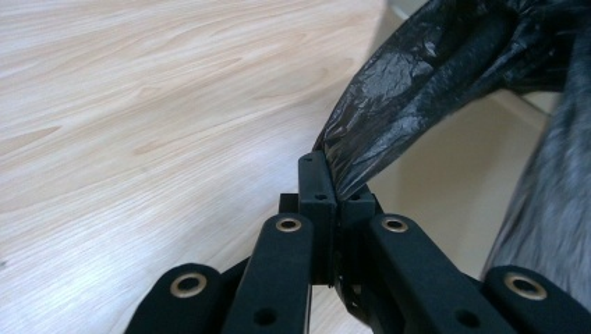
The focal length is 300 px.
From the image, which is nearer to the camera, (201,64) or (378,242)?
(378,242)

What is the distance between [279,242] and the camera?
0.223 ft

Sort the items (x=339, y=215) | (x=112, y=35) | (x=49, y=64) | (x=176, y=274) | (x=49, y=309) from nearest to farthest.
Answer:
(x=176, y=274) → (x=339, y=215) → (x=49, y=309) → (x=49, y=64) → (x=112, y=35)

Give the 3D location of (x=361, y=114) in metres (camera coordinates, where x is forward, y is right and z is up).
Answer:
(0.109, 0.024, 0.019)

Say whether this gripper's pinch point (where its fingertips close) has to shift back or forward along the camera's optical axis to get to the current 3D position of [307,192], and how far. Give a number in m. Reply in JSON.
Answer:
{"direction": "back", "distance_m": 0.027}

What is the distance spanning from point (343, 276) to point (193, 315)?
4.4cm

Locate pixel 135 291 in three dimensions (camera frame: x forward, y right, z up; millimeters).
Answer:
(182, -97, -75)

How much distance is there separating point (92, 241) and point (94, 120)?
0.348ft

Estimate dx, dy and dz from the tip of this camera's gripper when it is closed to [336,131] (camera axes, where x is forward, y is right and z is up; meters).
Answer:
(0.004, 0.006, 0.021)

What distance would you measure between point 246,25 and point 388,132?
321 mm

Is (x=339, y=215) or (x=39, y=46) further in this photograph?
(x=39, y=46)

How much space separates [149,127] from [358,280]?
230mm

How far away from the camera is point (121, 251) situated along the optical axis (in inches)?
7.61

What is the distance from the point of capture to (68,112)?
9.65 inches

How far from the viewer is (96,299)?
176 mm

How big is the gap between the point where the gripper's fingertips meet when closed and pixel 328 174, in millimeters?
16

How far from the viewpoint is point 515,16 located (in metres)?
0.089

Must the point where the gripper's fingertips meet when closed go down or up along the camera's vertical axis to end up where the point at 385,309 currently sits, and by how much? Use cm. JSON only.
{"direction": "down", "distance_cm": 2.4}

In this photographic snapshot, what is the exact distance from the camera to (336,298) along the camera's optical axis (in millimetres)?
200

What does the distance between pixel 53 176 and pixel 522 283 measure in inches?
10.45

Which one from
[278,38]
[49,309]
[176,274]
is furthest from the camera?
[278,38]

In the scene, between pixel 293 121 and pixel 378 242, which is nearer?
pixel 378 242

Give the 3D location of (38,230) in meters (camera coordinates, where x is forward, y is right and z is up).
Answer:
(0.191, -0.164, -0.040)

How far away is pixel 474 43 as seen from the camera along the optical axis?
90 mm

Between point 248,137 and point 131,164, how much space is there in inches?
3.71

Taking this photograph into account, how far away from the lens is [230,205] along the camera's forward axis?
225 mm

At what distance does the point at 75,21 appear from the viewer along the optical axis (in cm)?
31.0
